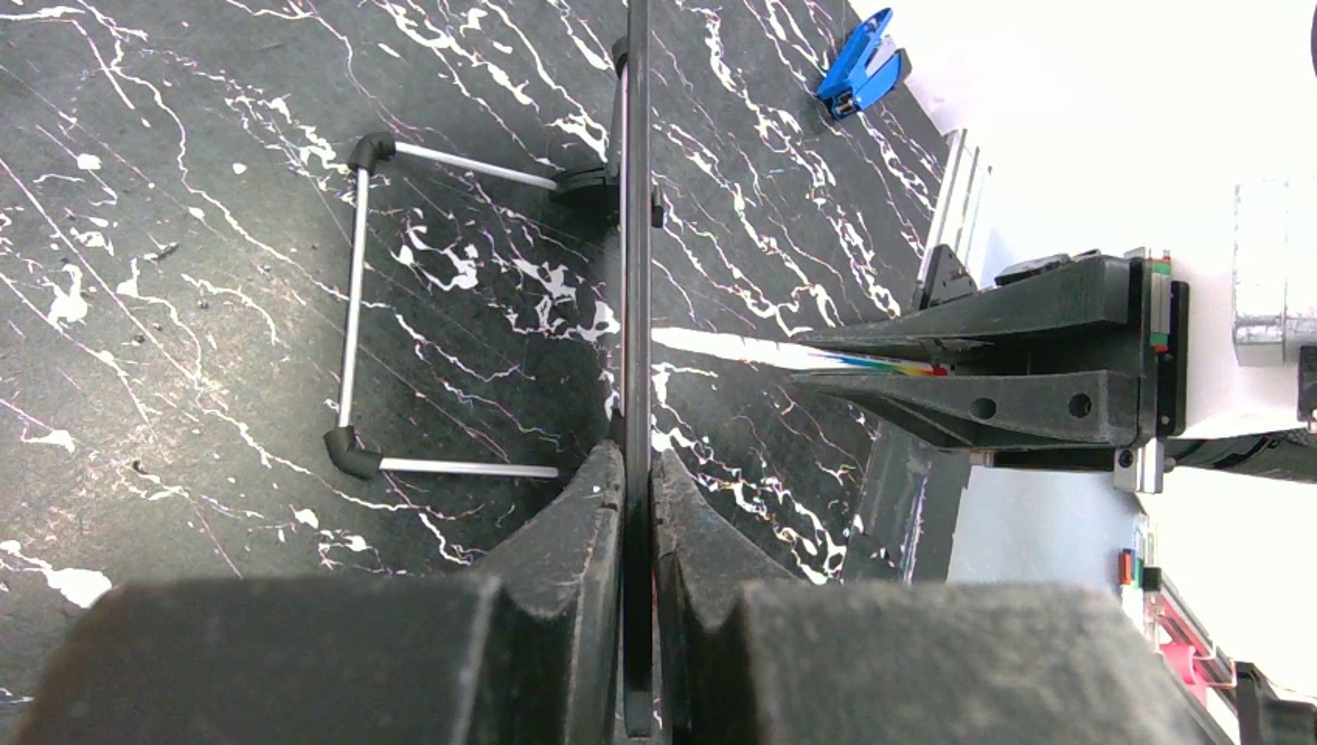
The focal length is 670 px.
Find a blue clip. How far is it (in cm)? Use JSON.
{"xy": [870, 65], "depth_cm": 60.2}
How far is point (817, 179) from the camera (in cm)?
54.5
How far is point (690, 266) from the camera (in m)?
0.430
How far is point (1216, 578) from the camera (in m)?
0.830
